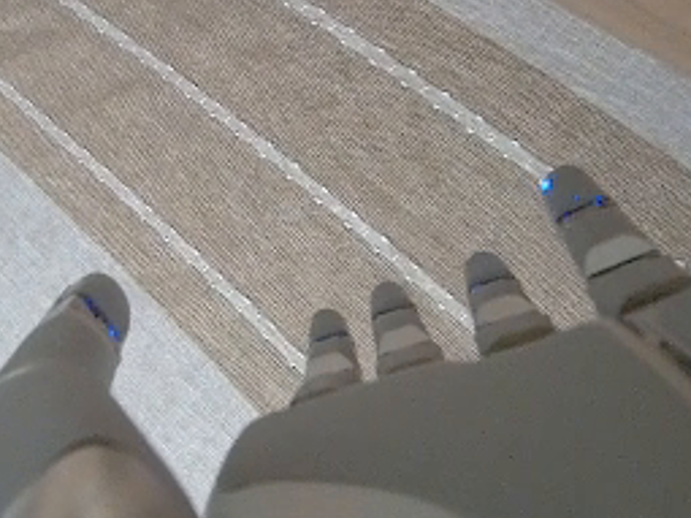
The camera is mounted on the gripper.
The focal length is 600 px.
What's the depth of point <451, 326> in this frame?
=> That's 45.9 centimetres.
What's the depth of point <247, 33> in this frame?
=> That's 49.4 centimetres.
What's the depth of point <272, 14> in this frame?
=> That's 49.0 centimetres.
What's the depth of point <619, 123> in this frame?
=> That's 43.8 centimetres.
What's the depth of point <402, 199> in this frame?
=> That's 47.1 centimetres.
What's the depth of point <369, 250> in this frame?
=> That's 47.4 centimetres.
